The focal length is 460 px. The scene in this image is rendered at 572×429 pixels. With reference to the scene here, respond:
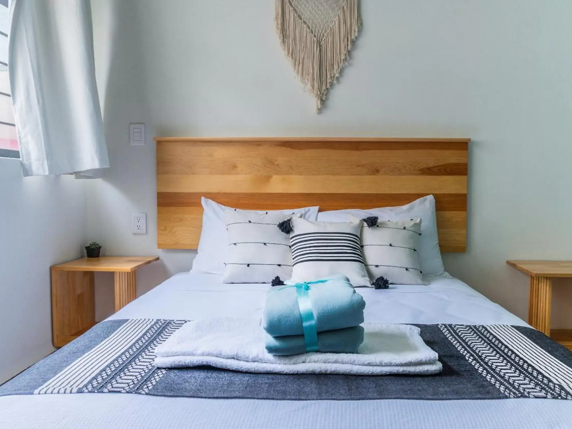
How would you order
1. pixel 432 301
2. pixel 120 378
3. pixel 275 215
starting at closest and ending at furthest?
pixel 120 378 < pixel 432 301 < pixel 275 215

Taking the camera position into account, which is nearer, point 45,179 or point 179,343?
point 179,343

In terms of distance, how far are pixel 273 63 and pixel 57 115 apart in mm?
1102

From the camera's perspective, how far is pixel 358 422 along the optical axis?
814 mm

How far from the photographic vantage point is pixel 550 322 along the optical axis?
7.90 ft

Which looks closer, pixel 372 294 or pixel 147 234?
pixel 372 294

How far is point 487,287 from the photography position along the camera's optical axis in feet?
8.14

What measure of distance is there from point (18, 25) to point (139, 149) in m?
0.80

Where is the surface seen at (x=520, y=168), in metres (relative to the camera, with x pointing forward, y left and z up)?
(2.43, -1.28, 0.25)

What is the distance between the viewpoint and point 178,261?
2.61 m

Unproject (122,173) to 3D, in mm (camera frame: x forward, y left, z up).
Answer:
(2612, 909, 229)

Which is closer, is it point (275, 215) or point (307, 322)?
point (307, 322)

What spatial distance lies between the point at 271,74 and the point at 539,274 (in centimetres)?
171

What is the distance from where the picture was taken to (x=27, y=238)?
214cm

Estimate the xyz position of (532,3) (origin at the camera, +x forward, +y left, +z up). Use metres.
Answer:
(2.39, -1.32, 1.13)

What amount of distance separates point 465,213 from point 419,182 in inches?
11.8

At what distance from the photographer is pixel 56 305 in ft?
7.56

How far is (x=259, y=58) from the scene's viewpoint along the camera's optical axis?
2507 mm

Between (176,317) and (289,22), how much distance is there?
1709mm

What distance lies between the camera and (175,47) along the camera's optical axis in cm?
254

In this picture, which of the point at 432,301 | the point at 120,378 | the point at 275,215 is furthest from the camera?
the point at 275,215

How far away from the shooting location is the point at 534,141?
2.42 metres

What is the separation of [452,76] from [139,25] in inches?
68.0
